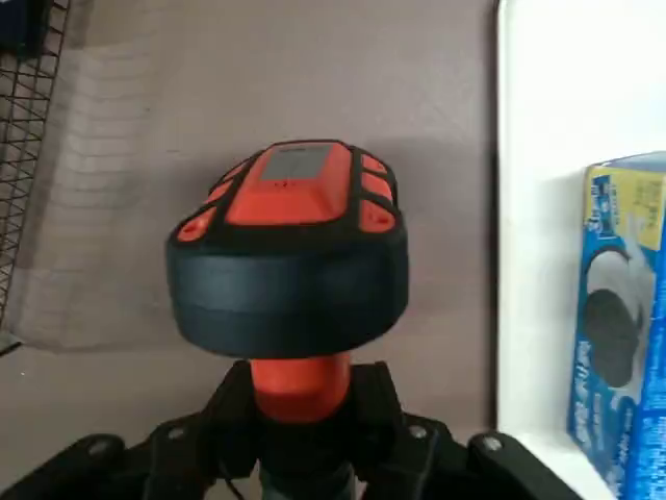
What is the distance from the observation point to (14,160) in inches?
10.47

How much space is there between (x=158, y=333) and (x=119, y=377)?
0.182 feet

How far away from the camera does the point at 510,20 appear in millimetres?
204

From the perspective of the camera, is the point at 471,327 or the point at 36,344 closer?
the point at 471,327

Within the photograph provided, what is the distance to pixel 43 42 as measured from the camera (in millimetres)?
240

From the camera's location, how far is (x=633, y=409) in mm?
196

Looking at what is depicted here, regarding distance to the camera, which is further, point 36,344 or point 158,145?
point 36,344

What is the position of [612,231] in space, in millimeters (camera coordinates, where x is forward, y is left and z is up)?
(202, -140, 11)

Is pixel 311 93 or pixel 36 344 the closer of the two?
pixel 311 93

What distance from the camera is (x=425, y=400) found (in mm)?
273

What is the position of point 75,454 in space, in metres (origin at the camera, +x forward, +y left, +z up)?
(0.090, 0.059, -0.045)

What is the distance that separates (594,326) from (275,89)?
8.90 inches

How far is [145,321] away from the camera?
0.290m

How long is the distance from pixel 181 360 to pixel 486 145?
0.827 ft

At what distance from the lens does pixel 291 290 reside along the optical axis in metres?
0.079

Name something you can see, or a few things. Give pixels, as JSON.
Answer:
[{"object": "barcode scanner", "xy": [291, 251]}]

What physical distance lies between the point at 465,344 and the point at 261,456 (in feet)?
0.582

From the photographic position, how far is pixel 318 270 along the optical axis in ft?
0.259
